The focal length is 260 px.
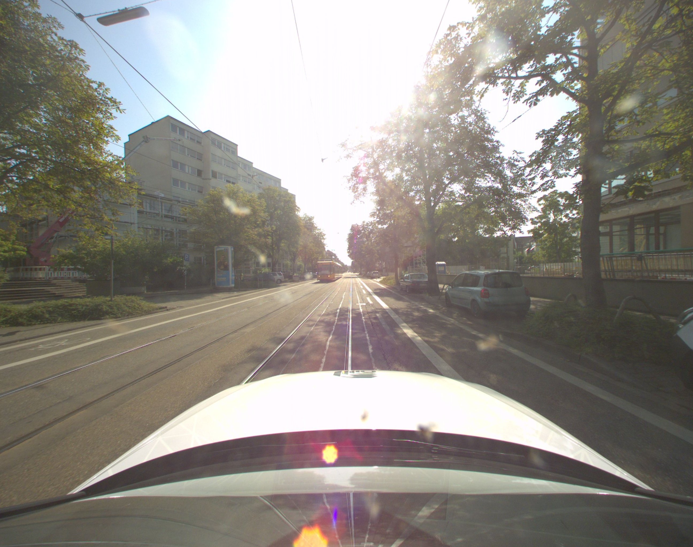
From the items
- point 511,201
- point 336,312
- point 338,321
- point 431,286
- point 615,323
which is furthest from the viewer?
point 431,286

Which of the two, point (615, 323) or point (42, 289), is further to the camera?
point (42, 289)

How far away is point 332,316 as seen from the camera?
8.51m

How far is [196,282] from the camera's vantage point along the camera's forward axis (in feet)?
86.2

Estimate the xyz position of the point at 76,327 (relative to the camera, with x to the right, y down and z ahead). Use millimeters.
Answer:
(-8463, 1670, 7975)

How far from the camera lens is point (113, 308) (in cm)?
966

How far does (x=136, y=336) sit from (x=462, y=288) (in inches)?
395

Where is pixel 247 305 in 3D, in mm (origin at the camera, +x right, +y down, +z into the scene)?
(-4756, 1521, 11926)

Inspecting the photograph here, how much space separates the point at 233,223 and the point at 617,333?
96.5 ft

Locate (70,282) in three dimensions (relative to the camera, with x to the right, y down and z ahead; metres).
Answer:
(-21.75, 0.85, 20.05)

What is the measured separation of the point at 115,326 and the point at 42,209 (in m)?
8.21

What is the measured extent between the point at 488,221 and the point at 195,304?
17178 millimetres

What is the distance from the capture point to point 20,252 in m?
18.8

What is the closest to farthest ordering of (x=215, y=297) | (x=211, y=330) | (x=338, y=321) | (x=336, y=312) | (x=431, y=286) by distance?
(x=211, y=330)
(x=338, y=321)
(x=336, y=312)
(x=431, y=286)
(x=215, y=297)

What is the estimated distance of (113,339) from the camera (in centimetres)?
613

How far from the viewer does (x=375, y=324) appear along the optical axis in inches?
284

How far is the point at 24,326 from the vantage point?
7.74 meters

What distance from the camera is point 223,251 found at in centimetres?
2250

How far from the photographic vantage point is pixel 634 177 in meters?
5.69

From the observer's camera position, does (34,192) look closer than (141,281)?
Yes

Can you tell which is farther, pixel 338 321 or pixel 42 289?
pixel 42 289

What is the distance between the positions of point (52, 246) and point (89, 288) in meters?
12.2

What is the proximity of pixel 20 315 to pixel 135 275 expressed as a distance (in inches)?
526
